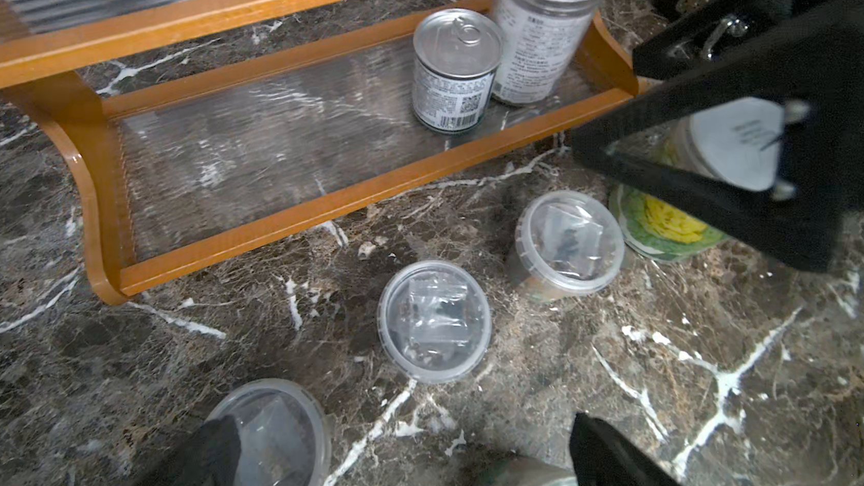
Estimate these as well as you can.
The span of the labelled can at <457, 39> from edge to edge is 65 millimetres.
The z-distance from the camera to the jar at <724, 145> is 219 millimetres.
As far as I can tell, the labelled can at <457, 39> is 285 millimetres from the camera.
